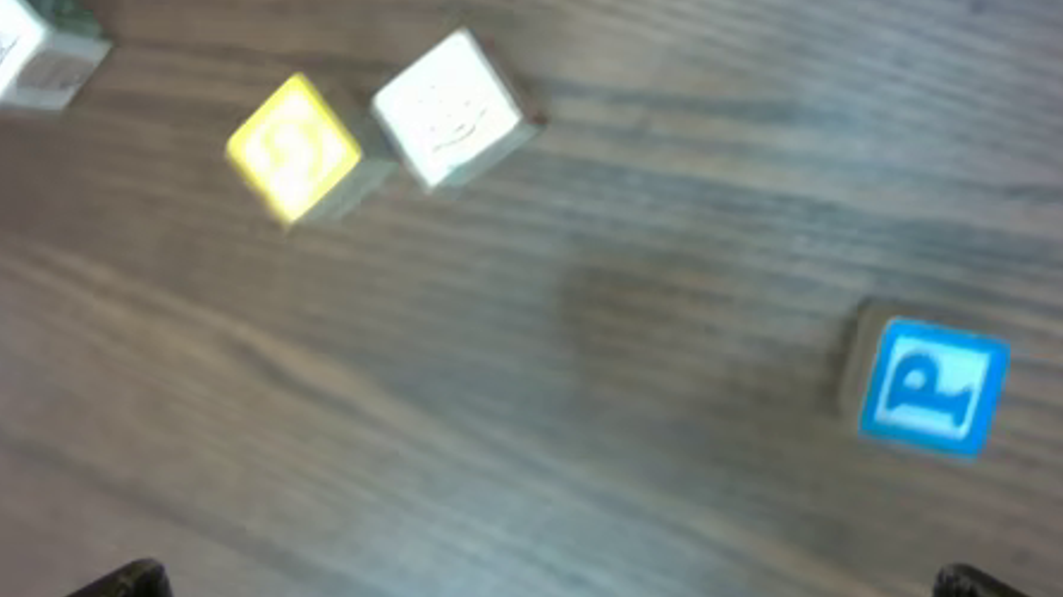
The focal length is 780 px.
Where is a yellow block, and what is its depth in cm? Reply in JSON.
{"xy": [295, 154], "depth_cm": 21.1}
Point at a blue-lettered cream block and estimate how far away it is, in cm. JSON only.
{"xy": [925, 373], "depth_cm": 18.7}
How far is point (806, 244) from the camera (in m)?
0.217
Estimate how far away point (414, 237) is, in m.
0.240
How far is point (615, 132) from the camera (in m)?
0.222
